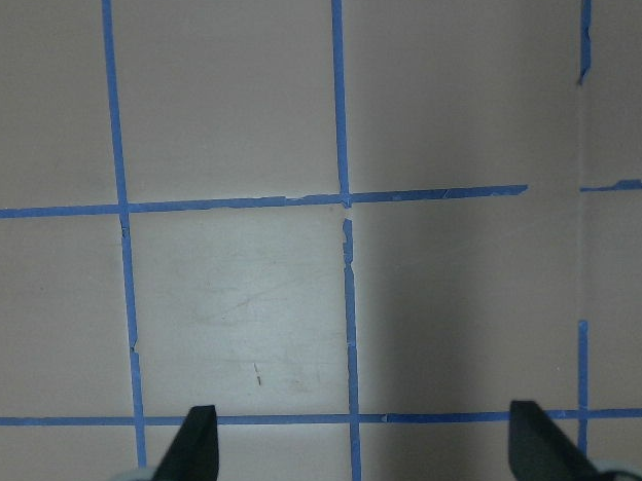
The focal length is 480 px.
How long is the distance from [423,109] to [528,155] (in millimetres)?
115

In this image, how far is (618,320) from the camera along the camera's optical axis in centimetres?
48.9

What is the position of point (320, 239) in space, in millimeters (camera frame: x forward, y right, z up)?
(501, -1, 1)

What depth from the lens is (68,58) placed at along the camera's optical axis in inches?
19.66

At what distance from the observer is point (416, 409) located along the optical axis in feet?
1.677

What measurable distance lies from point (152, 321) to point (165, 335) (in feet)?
0.068

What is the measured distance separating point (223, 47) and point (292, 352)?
0.326 meters

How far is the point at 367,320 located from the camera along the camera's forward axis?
0.506 m

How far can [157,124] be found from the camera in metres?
0.500

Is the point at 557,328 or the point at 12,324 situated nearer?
the point at 557,328

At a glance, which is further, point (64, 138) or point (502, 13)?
point (64, 138)

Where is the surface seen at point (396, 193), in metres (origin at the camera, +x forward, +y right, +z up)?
(0.491, 0.078, 0.048)

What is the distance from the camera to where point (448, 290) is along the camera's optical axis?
0.497 m

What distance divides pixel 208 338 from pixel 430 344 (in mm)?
239

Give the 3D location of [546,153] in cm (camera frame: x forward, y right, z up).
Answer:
(47.8, 22.6, 8.7)

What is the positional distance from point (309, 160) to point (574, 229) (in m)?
0.279

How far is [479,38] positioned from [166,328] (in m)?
0.443

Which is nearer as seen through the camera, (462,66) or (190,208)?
(462,66)

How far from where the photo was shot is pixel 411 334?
50.4cm

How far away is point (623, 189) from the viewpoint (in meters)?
0.476

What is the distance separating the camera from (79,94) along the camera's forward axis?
50.2 centimetres
